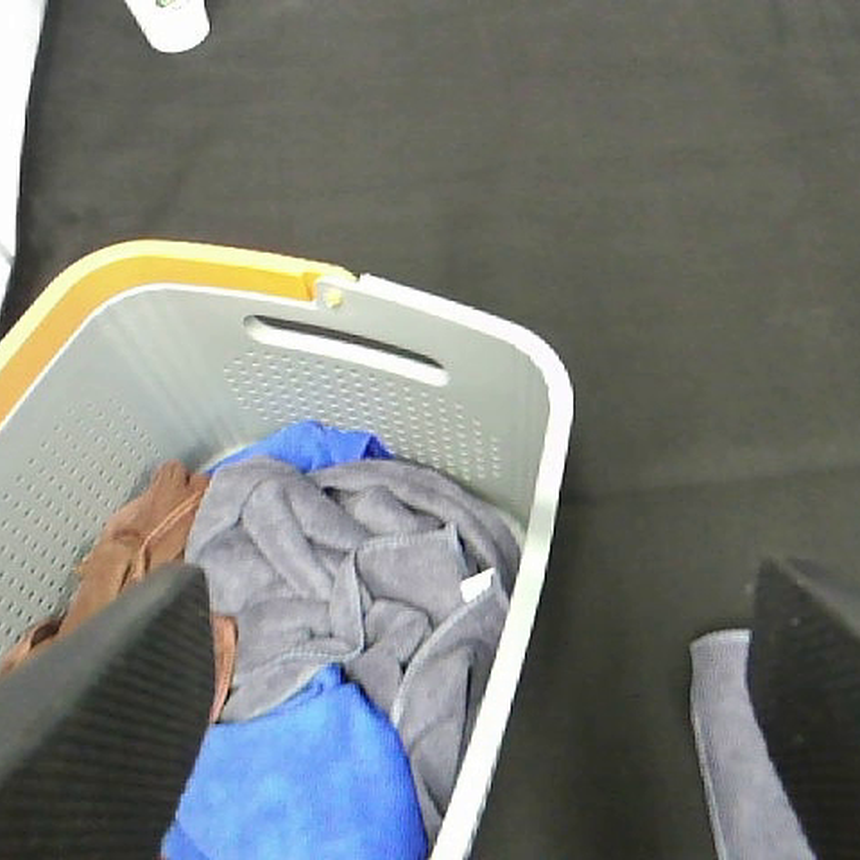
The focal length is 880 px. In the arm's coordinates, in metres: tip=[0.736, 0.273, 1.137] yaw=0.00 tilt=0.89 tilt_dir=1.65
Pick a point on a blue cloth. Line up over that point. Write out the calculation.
Blue cloth: at (305, 780)
Spot straight below the gripper: (536, 830)
Error right in the picture: about -0.108 m
Error up in the picture: about 0.018 m
Picture right, in the arm's axes = (cos(yaw), sin(yaw)) = (cos(0.00), sin(0.00)) = (1.000, 0.000)
Picture up, in the arm's axes = (-sin(yaw), cos(yaw)) = (0.000, 1.000)
Move = error right * picture right + error up * picture up = -0.108 * (1.000, 0.000) + 0.018 * (0.000, 1.000) = (-0.108, 0.018) m
New position = tip + move = (0.736, 0.273) + (-0.108, 0.018) = (0.628, 0.291) m
Length of the move = sqrt((-0.108)^2 + 0.018^2) = 0.109 m
Lined up to begin with (within 0.02 m)? 0.109 >= 0.02, so no
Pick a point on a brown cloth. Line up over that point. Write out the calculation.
Brown cloth: at (146, 533)
Spot straight below the gripper: (536, 830)
Error right in the picture: about -0.211 m
Error up in the picture: about 0.145 m
Picture right, in the arm's axes = (cos(yaw), sin(yaw)) = (cos(0.00), sin(0.00)) = (1.000, 0.000)
Picture up, in the arm's axes = (-sin(yaw), cos(yaw)) = (0.000, 1.000)
Move = error right * picture right + error up * picture up = -0.211 * (1.000, 0.000) + 0.145 * (0.000, 1.000) = (-0.211, 0.145) m
New position = tip + move = (0.736, 0.273) + (-0.211, 0.145) = (0.525, 0.418) m
Length of the move = sqrt((-0.211)^2 + 0.145^2) = 0.256 m
Lined up to begin with (within 0.02 m)? 0.256 >= 0.02, so no
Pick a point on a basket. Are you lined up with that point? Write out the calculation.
Basket: at (162, 350)
Spot straight below the gripper: (536, 830)
Error right in the picture: about -0.198 m
Error up in the picture: about 0.234 m
Picture right, in the arm's axes = (cos(yaw), sin(yaw)) = (cos(0.00), sin(0.00)) = (1.000, 0.000)
Picture up, in the arm's axes = (-sin(yaw), cos(yaw)) = (0.000, 1.000)
Move = error right * picture right + error up * picture up = -0.198 * (1.000, 0.000) + 0.234 * (0.000, 1.000) = (-0.198, 0.234) m
New position = tip + move = (0.736, 0.273) + (-0.198, 0.234) = (0.538, 0.507) m
Length of the move = sqrt((-0.198)^2 + 0.234^2) = 0.307 m
Lined up (within 0.02 m)? 0.307 >= 0.02, so no
